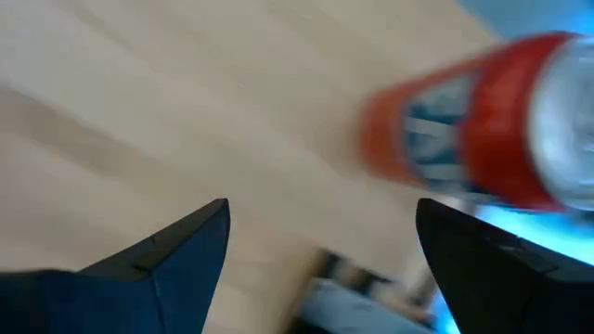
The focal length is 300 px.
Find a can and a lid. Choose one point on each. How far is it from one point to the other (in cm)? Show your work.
Can: at (477, 133), depth: about 9.8 cm
Lid: at (561, 102), depth: about 8.7 cm
Difference across the image: about 2.0 cm
Depth difference = 9.8 - 8.7 = 1.1 cm
Distance = sqrt(difference across the image^2 + depth difference^2) = sqrt(2.0^2 + 1.1^2) = 2.3 cm
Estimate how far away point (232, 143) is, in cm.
18.8
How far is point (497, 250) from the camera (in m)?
0.071
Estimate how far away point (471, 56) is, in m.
0.215
